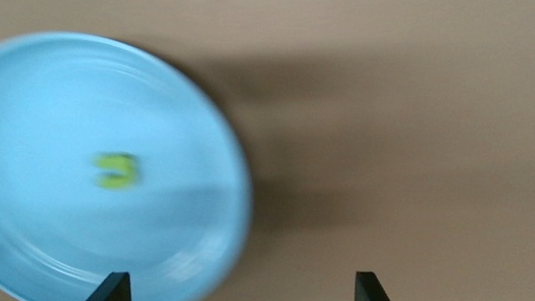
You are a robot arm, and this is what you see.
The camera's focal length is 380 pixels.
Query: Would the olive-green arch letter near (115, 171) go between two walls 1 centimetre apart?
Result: No
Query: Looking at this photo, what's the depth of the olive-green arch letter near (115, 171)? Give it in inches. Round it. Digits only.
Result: 10
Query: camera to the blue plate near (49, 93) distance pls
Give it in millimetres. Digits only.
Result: 239
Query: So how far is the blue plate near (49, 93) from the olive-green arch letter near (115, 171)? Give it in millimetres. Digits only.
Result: 63
